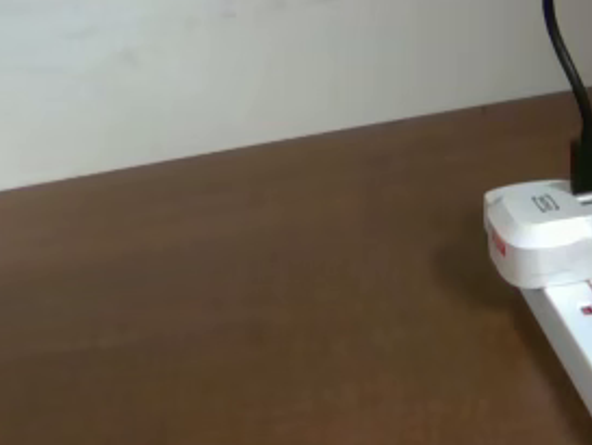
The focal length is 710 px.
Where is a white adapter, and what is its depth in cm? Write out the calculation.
Location: (564, 237)
Endpoints: (562, 181), (577, 280)
Apparent size = √((577 - 562)² + (280 - 181)²) = 100 px
True size ≈ 5.1 cm
Depth = focal length · true size / apparent size = 710 · 5.1 / 100 = 36.2 cm
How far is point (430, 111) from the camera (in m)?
0.606
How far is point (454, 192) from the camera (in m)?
0.488
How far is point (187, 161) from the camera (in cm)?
62.8
